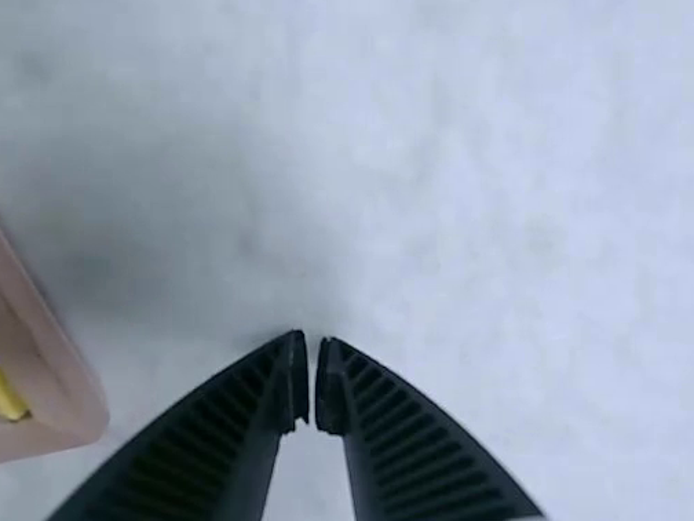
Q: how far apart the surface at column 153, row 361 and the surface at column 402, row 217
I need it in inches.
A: 2.2 inches.
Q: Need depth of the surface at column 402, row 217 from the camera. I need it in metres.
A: 0.107 metres.
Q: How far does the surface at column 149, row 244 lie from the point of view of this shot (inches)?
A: 4.3 inches.
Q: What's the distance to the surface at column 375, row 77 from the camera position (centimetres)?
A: 9.6 centimetres.
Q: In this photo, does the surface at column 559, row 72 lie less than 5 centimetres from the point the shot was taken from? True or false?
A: False.
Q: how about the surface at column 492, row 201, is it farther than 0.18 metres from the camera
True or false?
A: False.
